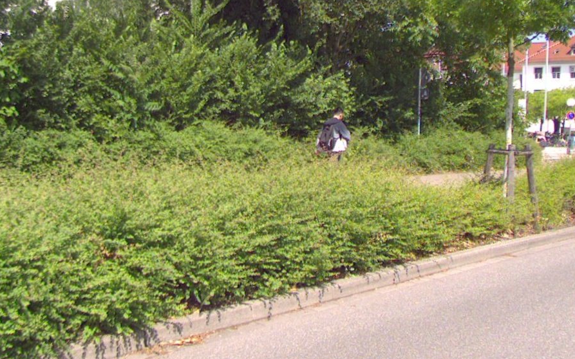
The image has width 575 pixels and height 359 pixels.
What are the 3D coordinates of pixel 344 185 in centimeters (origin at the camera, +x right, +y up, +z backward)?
(56, -5, -656)

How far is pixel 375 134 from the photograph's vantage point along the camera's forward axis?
17.5 meters

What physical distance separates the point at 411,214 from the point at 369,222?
0.79 metres

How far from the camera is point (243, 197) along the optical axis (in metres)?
5.64

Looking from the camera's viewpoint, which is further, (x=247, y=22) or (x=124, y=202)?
(x=247, y=22)

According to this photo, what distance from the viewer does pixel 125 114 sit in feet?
39.1

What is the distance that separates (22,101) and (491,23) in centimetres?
861

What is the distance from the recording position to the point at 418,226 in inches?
265

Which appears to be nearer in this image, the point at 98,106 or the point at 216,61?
the point at 98,106

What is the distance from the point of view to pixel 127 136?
38.5 feet

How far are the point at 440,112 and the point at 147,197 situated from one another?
18162 millimetres

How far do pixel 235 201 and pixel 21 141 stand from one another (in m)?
6.22

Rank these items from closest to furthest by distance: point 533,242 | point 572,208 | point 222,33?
point 533,242 < point 572,208 < point 222,33

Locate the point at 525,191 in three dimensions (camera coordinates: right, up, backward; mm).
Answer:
(3785, -163, -10831)

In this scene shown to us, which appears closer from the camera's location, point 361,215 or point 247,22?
point 361,215

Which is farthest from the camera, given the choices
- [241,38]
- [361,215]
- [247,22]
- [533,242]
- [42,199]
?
[247,22]

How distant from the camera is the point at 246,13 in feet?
60.9

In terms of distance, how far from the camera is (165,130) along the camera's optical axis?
13.1 meters

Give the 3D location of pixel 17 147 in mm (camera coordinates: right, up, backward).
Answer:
(-4529, 514, -10309)

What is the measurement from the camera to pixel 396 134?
19.8 meters

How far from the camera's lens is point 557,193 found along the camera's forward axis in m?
11.2

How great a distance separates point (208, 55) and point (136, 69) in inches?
95.3

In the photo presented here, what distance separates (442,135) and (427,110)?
158 cm
